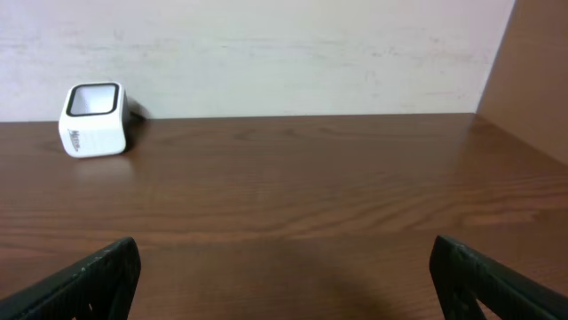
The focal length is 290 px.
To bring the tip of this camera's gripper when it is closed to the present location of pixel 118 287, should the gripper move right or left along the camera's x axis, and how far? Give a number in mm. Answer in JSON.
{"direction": "left", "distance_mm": 44}

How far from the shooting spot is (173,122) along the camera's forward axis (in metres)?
0.569

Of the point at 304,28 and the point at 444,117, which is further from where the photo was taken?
the point at 444,117

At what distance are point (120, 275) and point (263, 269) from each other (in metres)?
0.219

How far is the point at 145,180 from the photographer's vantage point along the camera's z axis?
1.319 feet

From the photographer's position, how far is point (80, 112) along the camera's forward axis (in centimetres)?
44.3

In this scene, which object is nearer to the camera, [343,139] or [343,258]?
[343,258]

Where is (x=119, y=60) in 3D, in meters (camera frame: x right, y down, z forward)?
(-0.293, -0.177, 0.517)

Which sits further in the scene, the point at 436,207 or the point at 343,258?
the point at 436,207

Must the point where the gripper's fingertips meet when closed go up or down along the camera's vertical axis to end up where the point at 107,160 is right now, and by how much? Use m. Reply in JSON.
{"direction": "up", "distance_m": 0.032}

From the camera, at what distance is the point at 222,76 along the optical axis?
1.808 ft

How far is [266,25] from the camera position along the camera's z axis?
20.21 inches

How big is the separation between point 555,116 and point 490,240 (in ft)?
1.067

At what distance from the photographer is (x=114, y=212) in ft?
1.135

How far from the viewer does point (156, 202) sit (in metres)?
0.364

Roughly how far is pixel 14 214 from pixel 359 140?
1.661 ft

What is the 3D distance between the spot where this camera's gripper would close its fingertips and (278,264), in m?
0.206

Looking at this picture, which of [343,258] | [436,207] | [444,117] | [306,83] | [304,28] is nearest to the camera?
[343,258]

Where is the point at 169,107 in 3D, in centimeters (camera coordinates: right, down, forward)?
(-22.1, -10.2, 57.0)

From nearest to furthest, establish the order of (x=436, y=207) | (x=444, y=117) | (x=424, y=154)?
(x=436, y=207) → (x=424, y=154) → (x=444, y=117)

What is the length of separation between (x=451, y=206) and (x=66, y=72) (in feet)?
2.184

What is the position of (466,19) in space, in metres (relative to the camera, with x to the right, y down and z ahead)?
(0.354, -0.266, 0.544)

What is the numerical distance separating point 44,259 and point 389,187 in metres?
0.411

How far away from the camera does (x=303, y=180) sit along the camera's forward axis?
16.18 inches

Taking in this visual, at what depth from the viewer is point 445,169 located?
44.7 cm

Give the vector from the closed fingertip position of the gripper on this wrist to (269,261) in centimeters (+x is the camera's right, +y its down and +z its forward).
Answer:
(-1.2, 6.9, 19.6)

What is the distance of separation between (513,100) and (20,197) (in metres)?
0.826
